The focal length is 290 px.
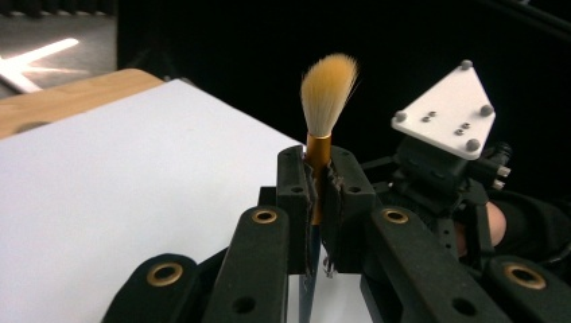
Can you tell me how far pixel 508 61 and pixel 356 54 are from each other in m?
0.45

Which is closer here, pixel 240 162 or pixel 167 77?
pixel 240 162

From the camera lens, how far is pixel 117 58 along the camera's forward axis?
1328 mm

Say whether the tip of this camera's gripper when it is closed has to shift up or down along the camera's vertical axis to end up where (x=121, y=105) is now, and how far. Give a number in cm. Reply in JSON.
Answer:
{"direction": "up", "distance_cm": 9.2}

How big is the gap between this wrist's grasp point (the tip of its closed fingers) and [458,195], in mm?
136

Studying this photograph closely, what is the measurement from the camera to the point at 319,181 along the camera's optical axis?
0.10 meters

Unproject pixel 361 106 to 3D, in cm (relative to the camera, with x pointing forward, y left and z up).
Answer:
(110.1, -28.6, 20.7)

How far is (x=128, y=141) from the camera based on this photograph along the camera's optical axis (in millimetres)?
384

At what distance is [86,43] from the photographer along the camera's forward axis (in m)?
1.78

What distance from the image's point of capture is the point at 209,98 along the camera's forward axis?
0.54m

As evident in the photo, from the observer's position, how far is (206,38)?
1268 mm

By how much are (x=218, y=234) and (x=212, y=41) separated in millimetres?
1142

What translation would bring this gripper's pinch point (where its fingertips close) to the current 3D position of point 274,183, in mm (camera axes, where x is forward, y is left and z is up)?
(306, 26, -24)

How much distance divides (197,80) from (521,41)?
123.9cm

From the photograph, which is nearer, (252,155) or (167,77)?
(252,155)

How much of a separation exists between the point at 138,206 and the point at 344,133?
3.153ft

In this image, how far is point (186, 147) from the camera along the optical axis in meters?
0.42

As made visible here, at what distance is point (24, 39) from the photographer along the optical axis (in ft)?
5.19

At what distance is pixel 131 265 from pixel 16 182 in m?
0.15

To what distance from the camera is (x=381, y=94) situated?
41.46 inches

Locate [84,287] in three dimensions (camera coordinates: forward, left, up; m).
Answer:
(0.238, 0.165, -0.103)

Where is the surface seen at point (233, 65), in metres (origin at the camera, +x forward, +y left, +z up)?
(1.264, 0.225, 0.419)

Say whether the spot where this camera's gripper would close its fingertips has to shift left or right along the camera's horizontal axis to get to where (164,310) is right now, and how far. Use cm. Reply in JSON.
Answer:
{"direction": "left", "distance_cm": 2.9}

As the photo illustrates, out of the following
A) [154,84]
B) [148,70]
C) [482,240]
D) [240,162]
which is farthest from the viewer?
[148,70]

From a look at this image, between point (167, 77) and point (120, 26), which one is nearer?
point (120, 26)

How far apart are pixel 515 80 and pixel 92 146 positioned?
1.09m

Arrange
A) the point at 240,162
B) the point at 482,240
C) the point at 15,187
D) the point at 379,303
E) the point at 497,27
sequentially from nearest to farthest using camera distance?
1. the point at 379,303
2. the point at 482,240
3. the point at 15,187
4. the point at 240,162
5. the point at 497,27
